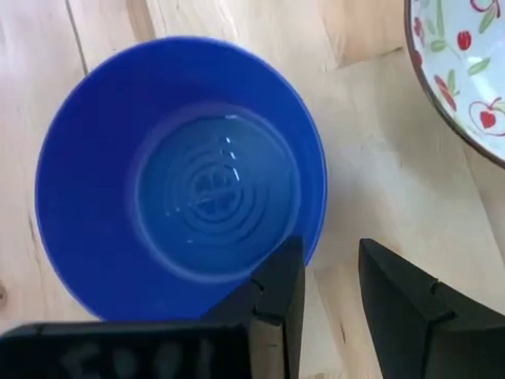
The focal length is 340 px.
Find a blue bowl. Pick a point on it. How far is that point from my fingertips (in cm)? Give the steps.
Where the fingertips would meet: pixel (335, 252), depth ≈ 11.0 cm
Blue bowl: pixel (182, 168), depth ≈ 18.1 cm
Ahead = object depth - fingertip depth = 18.1 - 11.0 = 7.1 cm
Right of the fingertips ≈ -7.5 cm
Down from the fingertips ≈ -3.2 cm
Total distance = √(ahead² + right² + down²) = √(7.1² + (-7.5)² + (-3.2)²) = 10.8 cm
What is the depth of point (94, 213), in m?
0.156
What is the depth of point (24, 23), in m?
0.203
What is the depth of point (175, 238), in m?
0.179
